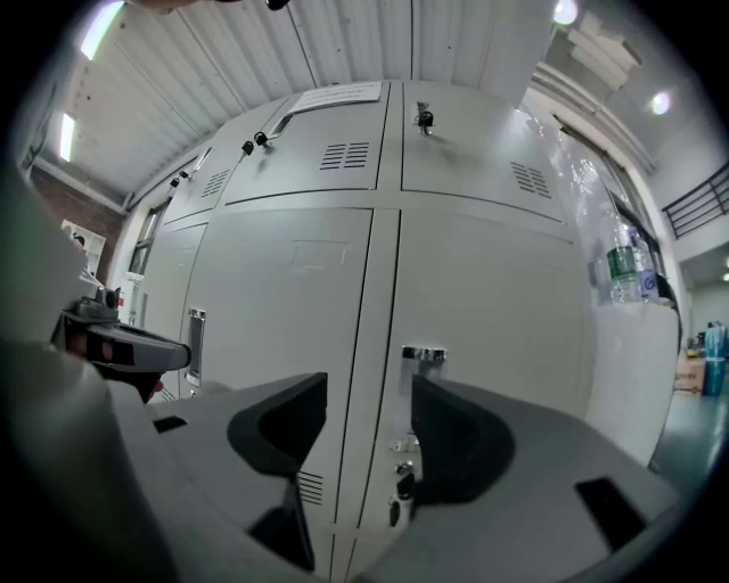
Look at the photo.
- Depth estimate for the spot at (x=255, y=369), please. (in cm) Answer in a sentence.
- Seen from the camera, the spot at (x=255, y=369) lies at a depth of 16.5 centimeters.
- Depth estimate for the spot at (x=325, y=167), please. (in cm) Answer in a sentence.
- Seen from the camera, the spot at (x=325, y=167) lies at a depth of 21.1 centimeters.
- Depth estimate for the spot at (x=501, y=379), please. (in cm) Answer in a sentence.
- Seen from the camera, the spot at (x=501, y=379) lies at a depth of 13.8 centimeters.
